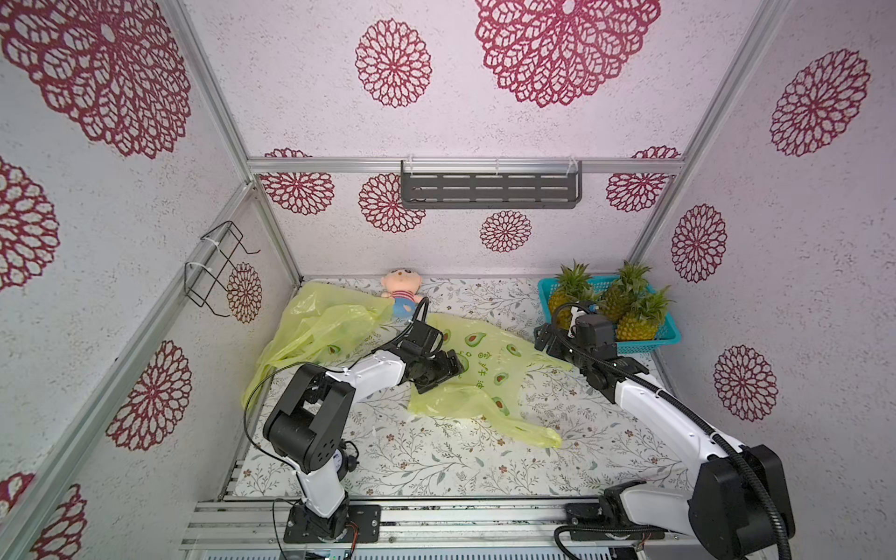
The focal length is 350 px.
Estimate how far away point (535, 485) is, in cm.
81.0
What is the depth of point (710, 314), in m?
0.900
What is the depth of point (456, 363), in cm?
86.0
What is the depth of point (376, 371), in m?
0.599
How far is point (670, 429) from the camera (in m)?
0.500
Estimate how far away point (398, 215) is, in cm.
109.4
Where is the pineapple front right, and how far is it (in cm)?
(642, 323), 95.2 cm
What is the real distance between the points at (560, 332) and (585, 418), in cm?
29.9
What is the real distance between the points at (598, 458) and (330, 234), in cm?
101.3
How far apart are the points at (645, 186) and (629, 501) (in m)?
0.851
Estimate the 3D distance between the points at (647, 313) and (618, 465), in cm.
39.2
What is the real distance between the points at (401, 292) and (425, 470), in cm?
52.2
